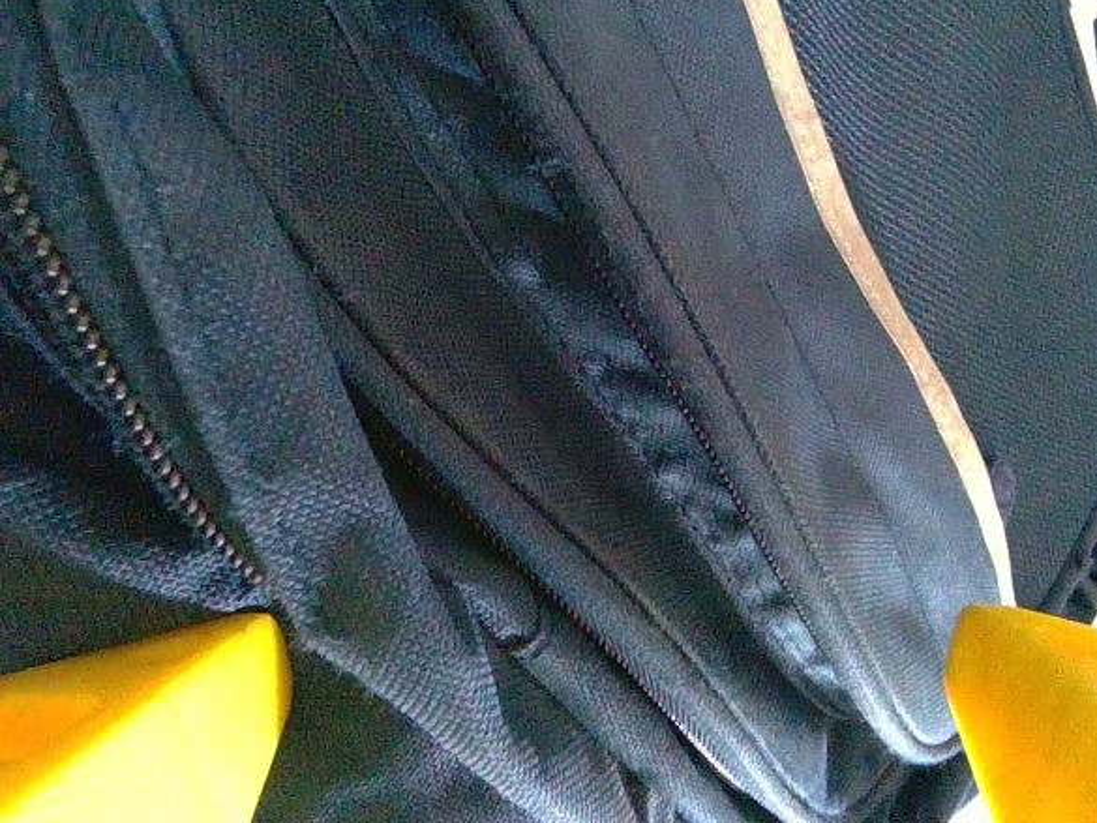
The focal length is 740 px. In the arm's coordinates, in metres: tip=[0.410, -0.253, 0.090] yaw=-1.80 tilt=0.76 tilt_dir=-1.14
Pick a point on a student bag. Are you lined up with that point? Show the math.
Student bag: at (563, 300)
Spot straight below the gripper: (546, 613)
Error right in the picture ~ 0.002 m
Error up in the picture ~ 0.046 m
Picture right, in the arm's axes = (cos(yaw), sin(yaw)) = (cos(-1.80), sin(-1.80)) = (-0.227, -0.974)
Picture up, in the arm's axes = (-sin(yaw), cos(yaw)) = (0.974, -0.227)
Move = error right * picture right + error up * picture up = 0.002 * (-0.227, -0.974) + 0.046 * (0.974, -0.227) = (0.044, -0.012) m
Target = tip + move = (0.410, -0.253) + (0.044, -0.012) = (0.454, -0.265) m
Distance to move = sqrt(0.044**2 + (-0.012)**2) = 0.046 m
Lined up (within 0.02 m)? 0.046 >= 0.02, so no
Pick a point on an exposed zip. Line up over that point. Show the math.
Exposed zip: at (96, 355)
Spot straight below the gripper: (546, 613)
Error right in the picture ~ -0.053 m
Error up in the picture ~ 0.038 m
Picture right, in the arm's axes = (cos(yaw), sin(yaw)) = (cos(-1.80), sin(-1.80)) = (-0.227, -0.974)
Picture up, in the arm's axes = (-sin(yaw), cos(yaw)) = (0.974, -0.227)
Move = error right * picture right + error up * picture up = -0.053 * (-0.227, -0.974) + 0.038 * (0.974, -0.227) = (0.049, 0.043) m
Target = tip + move = (0.410, -0.253) + (0.049, 0.043) = (0.459, -0.210) m
Distance to move = sqrt(0.049**2 + 0.043**2) = 0.065 m
Lined up already (within 0.02 m)? 0.065 >= 0.02, so no
